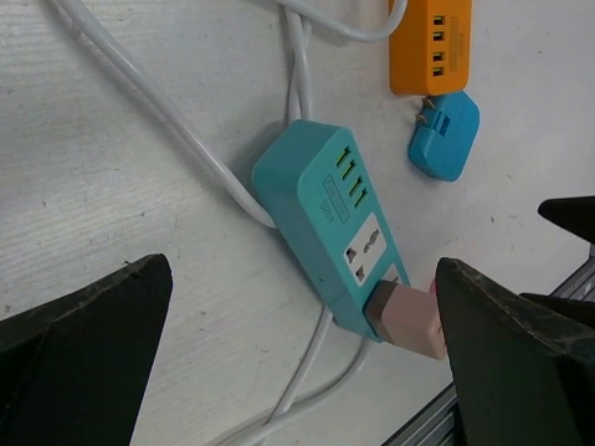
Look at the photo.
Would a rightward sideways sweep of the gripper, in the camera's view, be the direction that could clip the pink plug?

Yes.

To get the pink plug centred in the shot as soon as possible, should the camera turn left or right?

Right.

